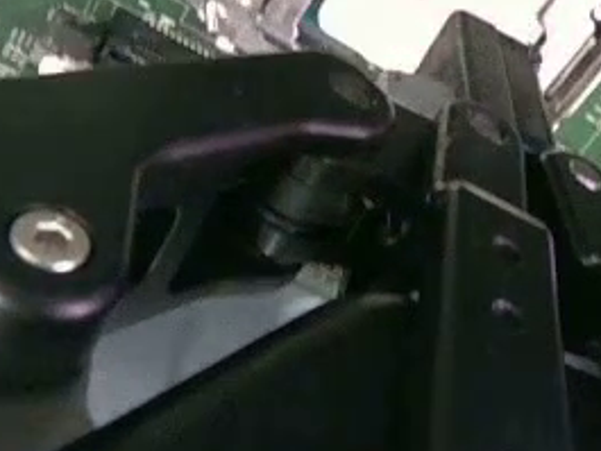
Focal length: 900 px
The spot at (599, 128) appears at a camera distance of 20.8 centimeters.
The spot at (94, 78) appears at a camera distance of 9.5 centimeters.
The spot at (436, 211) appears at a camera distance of 9.9 centimeters.
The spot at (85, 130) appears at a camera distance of 8.8 centimeters.
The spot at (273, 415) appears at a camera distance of 7.5 centimeters.
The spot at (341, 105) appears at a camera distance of 11.1 centimeters.
